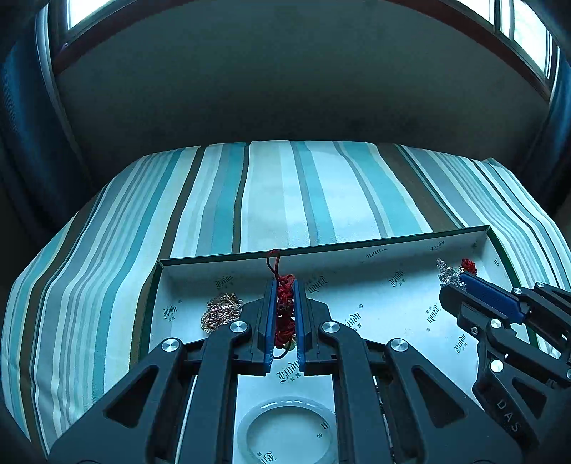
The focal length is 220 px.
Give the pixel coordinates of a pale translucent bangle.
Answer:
(288,428)

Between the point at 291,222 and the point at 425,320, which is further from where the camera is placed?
the point at 291,222

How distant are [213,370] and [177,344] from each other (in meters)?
0.020

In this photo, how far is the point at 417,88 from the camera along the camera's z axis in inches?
17.49

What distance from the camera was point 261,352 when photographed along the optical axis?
0.070 m

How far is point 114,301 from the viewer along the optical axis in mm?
162

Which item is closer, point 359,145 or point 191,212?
point 191,212

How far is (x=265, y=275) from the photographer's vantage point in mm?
170

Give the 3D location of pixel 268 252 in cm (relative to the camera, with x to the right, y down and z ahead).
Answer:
(-1.2, 1.6, 15.7)

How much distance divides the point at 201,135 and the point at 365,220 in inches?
20.53

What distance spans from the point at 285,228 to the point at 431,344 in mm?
175

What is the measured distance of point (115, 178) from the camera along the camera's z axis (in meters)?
0.329

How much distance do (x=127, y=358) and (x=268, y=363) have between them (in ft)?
0.521

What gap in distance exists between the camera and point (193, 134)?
536 mm

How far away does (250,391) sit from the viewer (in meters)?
0.122

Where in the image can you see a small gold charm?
(292, 345)

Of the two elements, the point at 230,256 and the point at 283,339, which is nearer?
the point at 283,339

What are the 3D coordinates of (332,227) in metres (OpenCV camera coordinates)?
(0.047, -0.004, 0.215)

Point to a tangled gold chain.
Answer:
[221,312]

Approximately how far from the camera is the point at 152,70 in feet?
1.202
